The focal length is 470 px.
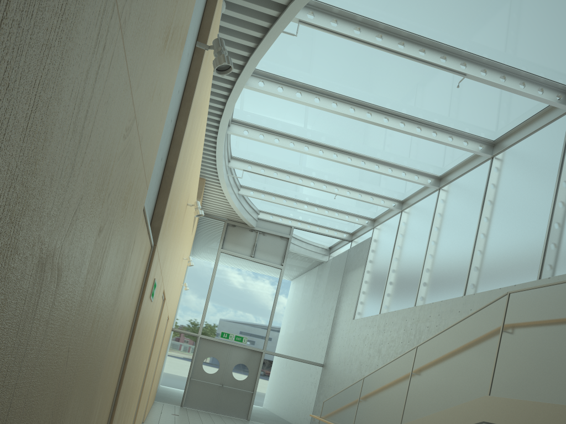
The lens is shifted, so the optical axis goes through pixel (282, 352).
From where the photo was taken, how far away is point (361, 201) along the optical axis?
1197cm

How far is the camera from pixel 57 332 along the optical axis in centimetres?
115

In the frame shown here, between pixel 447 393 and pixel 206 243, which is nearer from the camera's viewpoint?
pixel 447 393

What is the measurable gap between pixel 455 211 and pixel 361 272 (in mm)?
4344

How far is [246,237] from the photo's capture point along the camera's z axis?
1415cm

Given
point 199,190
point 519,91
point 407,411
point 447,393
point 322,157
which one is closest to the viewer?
point 447,393

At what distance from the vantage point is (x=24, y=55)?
64cm

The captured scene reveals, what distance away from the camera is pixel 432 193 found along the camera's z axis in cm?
1012

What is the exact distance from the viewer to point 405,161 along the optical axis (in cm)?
937

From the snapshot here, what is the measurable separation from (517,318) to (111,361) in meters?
3.53

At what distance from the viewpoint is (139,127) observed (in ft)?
5.12

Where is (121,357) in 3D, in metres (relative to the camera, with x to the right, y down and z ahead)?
(-1.00, 0.03, 2.91)

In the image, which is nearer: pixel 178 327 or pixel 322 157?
pixel 322 157

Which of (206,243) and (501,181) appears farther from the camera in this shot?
(206,243)

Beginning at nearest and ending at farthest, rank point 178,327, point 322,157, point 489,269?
1. point 489,269
2. point 322,157
3. point 178,327

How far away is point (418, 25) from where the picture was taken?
572 centimetres

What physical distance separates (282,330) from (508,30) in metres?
9.67

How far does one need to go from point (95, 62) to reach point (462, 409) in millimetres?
4484

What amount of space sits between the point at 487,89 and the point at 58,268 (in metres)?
7.57

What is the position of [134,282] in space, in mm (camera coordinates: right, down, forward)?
(-842, -393, 2653)

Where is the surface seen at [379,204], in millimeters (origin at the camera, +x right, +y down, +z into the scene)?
(2332, -3580, 11356)

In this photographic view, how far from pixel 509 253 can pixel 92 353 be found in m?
6.96

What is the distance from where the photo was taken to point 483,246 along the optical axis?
783cm
